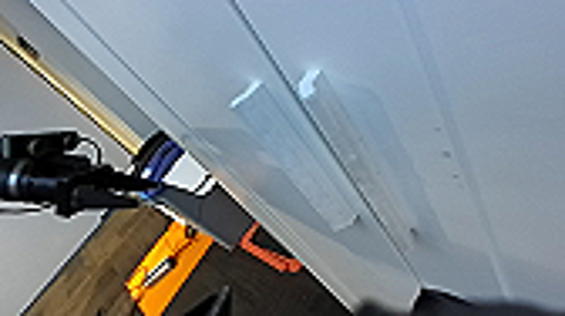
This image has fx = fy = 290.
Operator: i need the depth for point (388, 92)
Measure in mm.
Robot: 186mm
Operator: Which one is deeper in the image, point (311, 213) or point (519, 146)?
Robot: Point (311, 213)
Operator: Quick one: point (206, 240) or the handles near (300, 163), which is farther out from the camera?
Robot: Point (206, 240)
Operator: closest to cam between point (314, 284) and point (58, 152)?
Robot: Point (58, 152)
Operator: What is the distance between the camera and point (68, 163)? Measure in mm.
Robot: 416mm
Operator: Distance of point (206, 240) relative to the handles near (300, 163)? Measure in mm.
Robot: 1798mm
